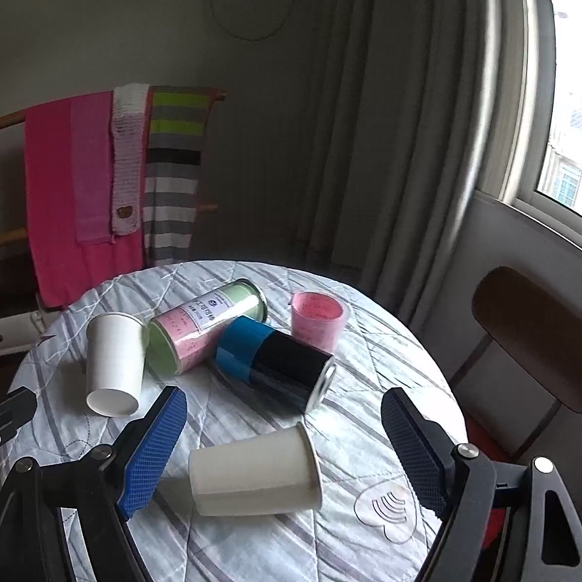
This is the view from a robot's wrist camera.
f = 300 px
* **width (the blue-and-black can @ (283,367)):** 6 centimetres
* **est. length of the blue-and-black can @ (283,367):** 12 centimetres
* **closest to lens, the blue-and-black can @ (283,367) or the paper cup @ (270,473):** the paper cup
